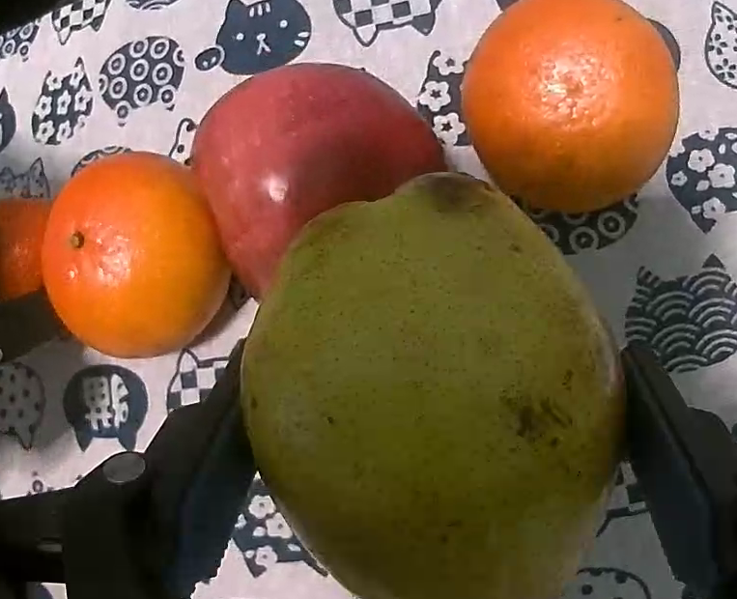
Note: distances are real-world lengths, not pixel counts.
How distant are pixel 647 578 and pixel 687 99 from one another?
6.06 inches

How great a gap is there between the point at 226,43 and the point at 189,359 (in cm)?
12.0

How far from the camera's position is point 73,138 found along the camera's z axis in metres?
0.229

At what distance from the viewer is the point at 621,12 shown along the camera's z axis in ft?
0.431

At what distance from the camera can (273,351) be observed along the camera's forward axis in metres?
0.091

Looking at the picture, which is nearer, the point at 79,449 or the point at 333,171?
the point at 333,171

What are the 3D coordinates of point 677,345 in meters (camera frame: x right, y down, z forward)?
(0.091, 0.016, 0.162)

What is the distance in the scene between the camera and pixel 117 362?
0.209m

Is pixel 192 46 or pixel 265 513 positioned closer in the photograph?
pixel 265 513

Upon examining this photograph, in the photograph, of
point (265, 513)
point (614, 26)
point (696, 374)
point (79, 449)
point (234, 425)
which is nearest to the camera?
point (234, 425)

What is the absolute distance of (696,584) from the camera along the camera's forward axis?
0.066 m

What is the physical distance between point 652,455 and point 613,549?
8.7 centimetres

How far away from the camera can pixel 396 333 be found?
0.082 m

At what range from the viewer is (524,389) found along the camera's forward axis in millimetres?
78

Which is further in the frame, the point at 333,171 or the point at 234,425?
the point at 333,171

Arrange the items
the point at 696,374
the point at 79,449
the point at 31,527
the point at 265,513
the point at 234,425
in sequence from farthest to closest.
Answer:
the point at 79,449, the point at 265,513, the point at 696,374, the point at 234,425, the point at 31,527

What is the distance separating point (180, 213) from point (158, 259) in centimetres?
1.5

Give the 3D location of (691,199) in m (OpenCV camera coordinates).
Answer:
(0.102, -0.029, 0.168)

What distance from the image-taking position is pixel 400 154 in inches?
5.44

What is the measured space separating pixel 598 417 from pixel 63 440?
200 mm

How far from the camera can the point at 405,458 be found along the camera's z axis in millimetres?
78

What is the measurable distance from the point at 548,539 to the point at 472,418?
2.5 centimetres

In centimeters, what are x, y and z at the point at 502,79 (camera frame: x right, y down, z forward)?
(3.4, -5.6, 14.3)
